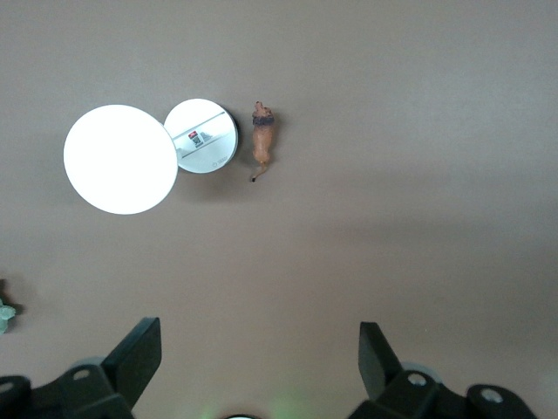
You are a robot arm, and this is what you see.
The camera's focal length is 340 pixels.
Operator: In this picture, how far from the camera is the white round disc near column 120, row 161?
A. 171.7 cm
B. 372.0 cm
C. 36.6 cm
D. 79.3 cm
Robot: C
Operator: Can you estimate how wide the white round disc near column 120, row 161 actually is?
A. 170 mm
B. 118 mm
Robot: B
